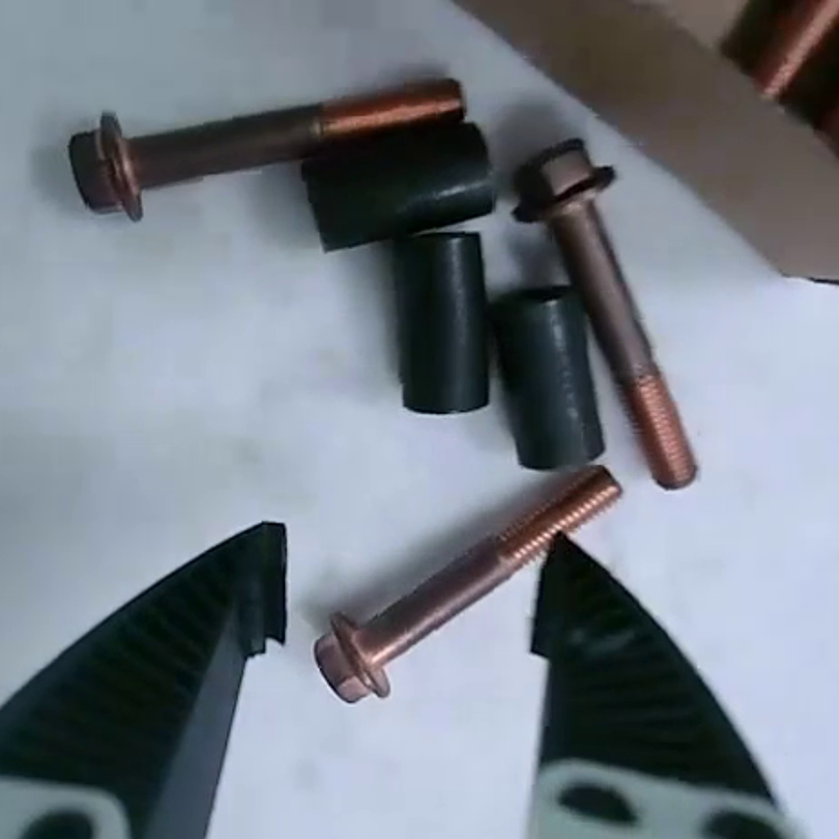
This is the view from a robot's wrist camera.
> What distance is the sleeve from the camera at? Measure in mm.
149 millimetres
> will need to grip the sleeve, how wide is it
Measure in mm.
20 millimetres
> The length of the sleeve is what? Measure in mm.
33 millimetres
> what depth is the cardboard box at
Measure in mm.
127 millimetres
